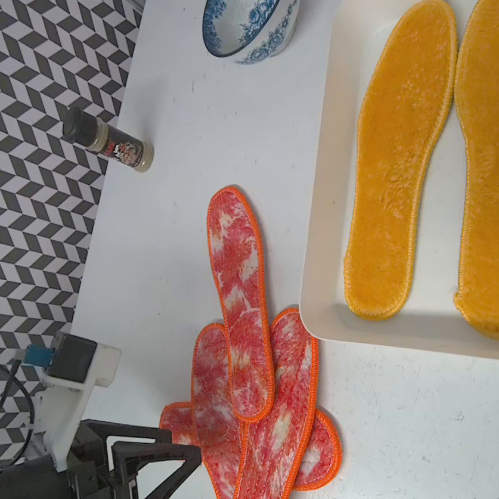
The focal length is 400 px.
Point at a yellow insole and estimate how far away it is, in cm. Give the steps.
Pixel: (408, 96)
Opposite edges: (358, 149), (428, 164)
Span in pixels = √((428 − 358)² + (164 − 149)²) = 72 px
Actual span ≈ 5.8 cm
Depth = focal length × actual span ÷ span in pixels = 400 × 5.8 ÷ 72 = 32.2 cm
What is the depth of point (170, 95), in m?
0.543
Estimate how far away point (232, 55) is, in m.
0.383
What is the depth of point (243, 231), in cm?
40.3
